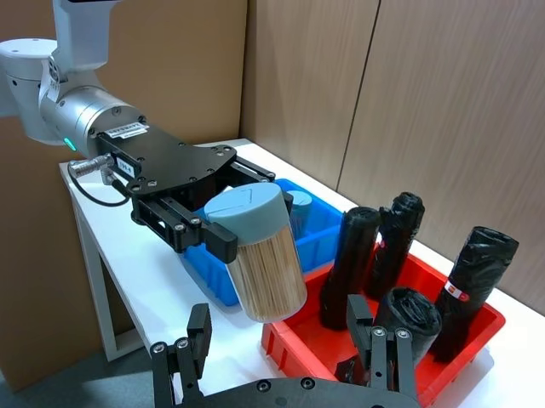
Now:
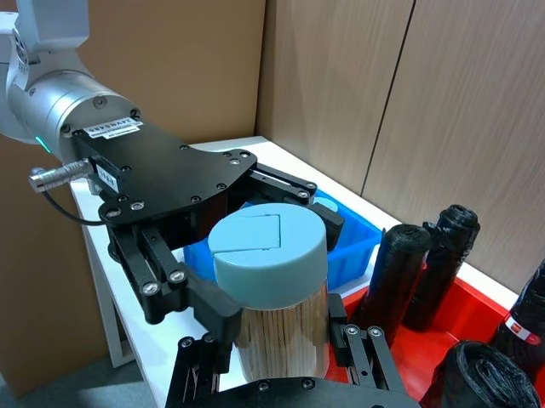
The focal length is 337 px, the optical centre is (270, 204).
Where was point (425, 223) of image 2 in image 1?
[381, 208]
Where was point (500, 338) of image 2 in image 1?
[441, 299]
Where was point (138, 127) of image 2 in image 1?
[145, 130]
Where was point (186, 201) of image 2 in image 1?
[186, 180]
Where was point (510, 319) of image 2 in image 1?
[447, 282]
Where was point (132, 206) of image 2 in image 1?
[148, 184]
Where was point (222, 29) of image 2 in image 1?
[207, 40]
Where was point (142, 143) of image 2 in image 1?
[150, 141]
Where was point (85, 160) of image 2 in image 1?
[108, 154]
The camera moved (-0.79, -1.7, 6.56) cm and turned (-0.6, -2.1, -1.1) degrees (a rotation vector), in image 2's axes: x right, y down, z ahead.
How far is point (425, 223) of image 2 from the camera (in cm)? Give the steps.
Match in image 1: (381, 208)
Lens distortion: small
Without the rotation = (381, 208) rotated by (0.6, 2.1, 1.1) degrees = (395, 207)
Shift in x = 395 - 425 = -30 px
Pixels from centre = 395 - 270 = 125 px
Depth = (focal length * move right - pixels from centre * move ahead) / shift = (337 * (-0.79) - 125 * 6.56) / (-30) = (-266.23 - 820) / (-30) = -1086.23 / (-30) = 36.2 cm
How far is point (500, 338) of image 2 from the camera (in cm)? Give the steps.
Match in image 1: (441, 299)
Lens distortion: small
Without the rotation = (441, 299) rotated by (0.6, 2.1, 1.1) degrees = (454, 300)
Shift in x = 454 - 500 = -46 px
Pixels from centre = 454 - 270 = 184 px
Depth = (focal length * move right - pixels from centre * move ahead) / shift = (337 * (-0.79) - 184 * 6.56) / (-46) = (-266.23 - 1207.04) / (-46) = -1473.27 / (-46) = 32.0 cm
